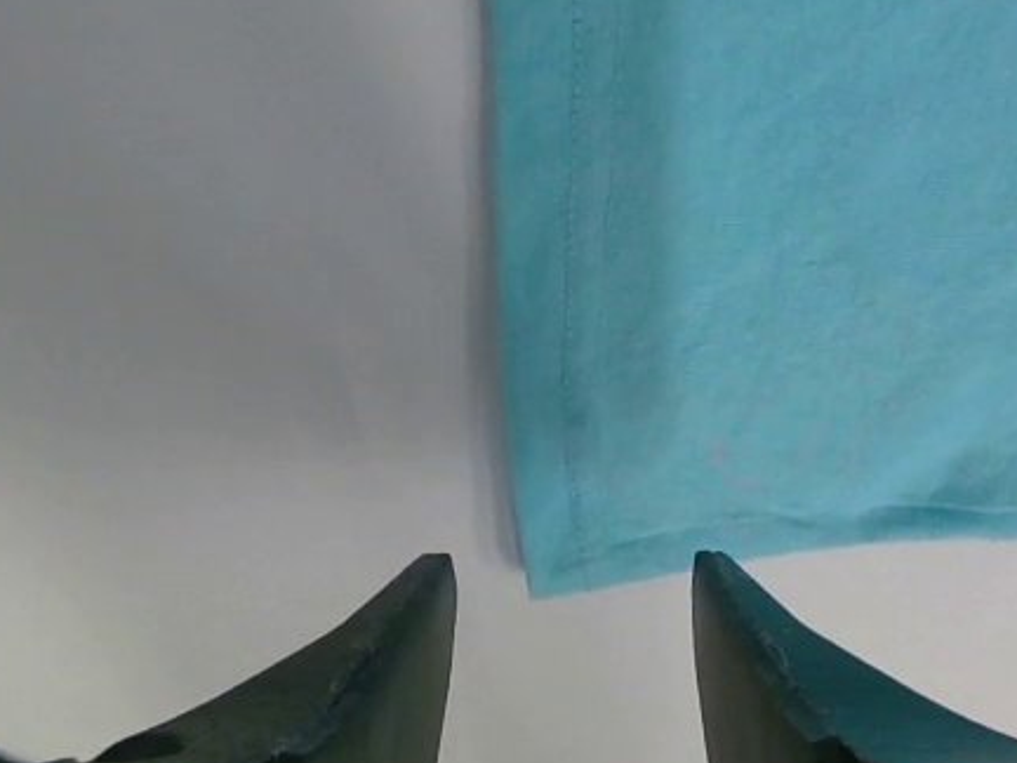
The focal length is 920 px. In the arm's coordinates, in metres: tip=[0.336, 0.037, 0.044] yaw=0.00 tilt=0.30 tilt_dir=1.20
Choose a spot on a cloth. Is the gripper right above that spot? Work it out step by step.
Cloth: at (914, 206)
Spot straight below the gripper: (548, 456)
Gap right in the image ≈ 0.061 m
Gap up in the image ≈ 0.045 m
Image right, in the arm's axes = (cos(yaw), sin(yaw)) = (cos(0.00), sin(0.00)) = (1.000, 0.000)
Image up, in the arm's axes = (-sin(yaw), cos(yaw)) = (0.000, 1.000)
Move = gap right · image right + gap up · image up = 0.061 · (1.000, 0.000) + 0.045 · (0.000, 1.000) = (0.061, 0.045) m
Goal = tip + move = (0.336, 0.037) + (0.061, 0.045) = (0.397, 0.082) m
Distance to move = √(0.061² + 0.045²) = 0.076 m
Lined up (within 0.02 m)? 0.076 ≥ 0.02, so no
